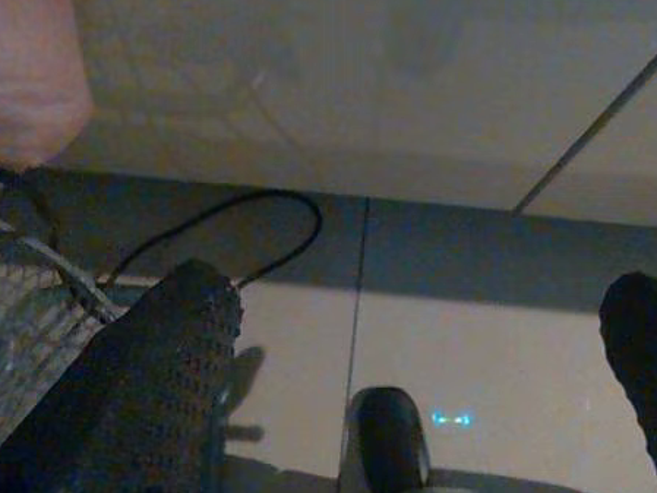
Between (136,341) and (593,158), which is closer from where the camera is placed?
(136,341)

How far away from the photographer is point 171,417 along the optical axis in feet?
0.248

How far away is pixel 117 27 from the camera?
332mm

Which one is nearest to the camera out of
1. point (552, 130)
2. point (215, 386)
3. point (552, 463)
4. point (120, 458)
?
point (120, 458)

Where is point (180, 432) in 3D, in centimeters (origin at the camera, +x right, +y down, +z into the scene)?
(-1.9, 2.4, 7.8)

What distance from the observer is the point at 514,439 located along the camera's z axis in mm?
612

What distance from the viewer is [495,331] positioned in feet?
2.074

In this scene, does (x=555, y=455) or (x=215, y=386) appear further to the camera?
(x=555, y=455)

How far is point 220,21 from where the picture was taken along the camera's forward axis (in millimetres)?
314

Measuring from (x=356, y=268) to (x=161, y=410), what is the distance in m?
0.584

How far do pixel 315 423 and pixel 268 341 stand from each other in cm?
10.2

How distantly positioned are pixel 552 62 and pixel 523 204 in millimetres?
288

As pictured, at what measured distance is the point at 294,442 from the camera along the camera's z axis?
2.071 feet

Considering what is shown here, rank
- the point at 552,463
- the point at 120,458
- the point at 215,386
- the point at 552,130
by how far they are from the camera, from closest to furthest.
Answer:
the point at 120,458, the point at 215,386, the point at 552,130, the point at 552,463

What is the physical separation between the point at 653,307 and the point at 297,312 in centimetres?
58.0

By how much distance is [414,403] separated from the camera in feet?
2.064

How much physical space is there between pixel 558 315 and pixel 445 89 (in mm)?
361

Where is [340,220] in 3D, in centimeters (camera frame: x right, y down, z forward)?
(1.4, -2.8, 66.3)

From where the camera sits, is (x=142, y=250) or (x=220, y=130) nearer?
(x=220, y=130)

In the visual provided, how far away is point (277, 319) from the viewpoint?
65.7 cm

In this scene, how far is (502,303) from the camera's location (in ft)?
2.085

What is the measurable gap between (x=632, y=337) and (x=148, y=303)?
7.4 cm

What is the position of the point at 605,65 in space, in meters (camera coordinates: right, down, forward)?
(0.149, -0.098, 0.307)
